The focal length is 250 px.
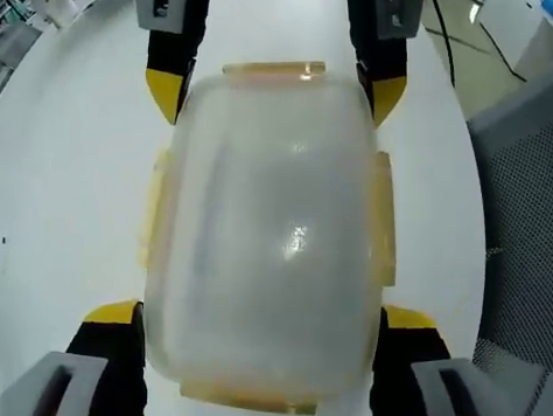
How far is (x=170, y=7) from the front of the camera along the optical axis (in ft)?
0.22

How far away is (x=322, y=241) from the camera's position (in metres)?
0.15

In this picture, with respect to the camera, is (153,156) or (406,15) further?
(153,156)

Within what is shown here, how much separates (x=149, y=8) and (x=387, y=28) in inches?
3.98

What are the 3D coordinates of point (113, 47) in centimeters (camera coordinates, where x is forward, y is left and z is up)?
(27.1, 26.1, 25.6)

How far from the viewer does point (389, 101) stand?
114mm

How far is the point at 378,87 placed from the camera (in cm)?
10.7

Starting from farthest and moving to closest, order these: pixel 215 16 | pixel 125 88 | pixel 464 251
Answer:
1. pixel 215 16
2. pixel 125 88
3. pixel 464 251

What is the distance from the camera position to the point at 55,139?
229 mm

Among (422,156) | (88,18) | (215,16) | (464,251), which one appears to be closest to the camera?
(464,251)

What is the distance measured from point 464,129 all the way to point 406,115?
0.07m

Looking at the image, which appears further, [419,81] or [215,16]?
[215,16]

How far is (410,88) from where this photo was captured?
0.20m

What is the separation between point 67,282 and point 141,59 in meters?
0.29

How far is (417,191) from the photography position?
0.17m

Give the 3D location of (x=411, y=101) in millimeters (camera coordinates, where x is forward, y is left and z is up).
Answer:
(198, -133, 100)

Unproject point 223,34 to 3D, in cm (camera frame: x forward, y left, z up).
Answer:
(24.2, 6.2, 21.0)

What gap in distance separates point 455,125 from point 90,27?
69.9cm

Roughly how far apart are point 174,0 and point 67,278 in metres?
0.26

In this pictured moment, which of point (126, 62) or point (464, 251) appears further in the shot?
point (126, 62)

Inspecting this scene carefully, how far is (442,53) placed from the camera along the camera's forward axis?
3.859 ft

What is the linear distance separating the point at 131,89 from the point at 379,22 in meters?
0.27

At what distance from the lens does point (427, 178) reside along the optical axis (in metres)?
0.18
